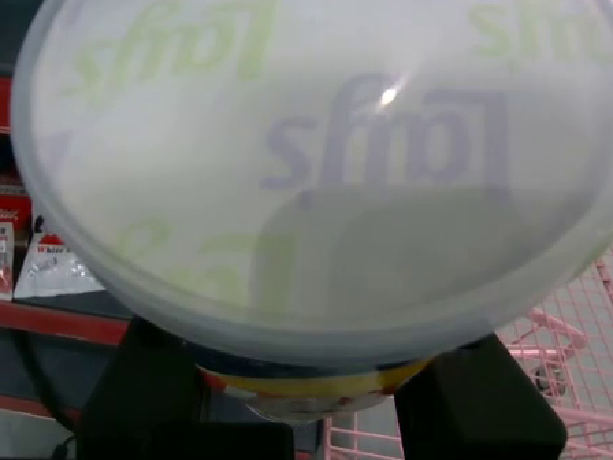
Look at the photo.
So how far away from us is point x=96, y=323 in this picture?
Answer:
64.0 centimeters
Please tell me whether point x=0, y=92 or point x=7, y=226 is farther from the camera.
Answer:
point x=7, y=226
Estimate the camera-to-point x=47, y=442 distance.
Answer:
95.2 centimeters
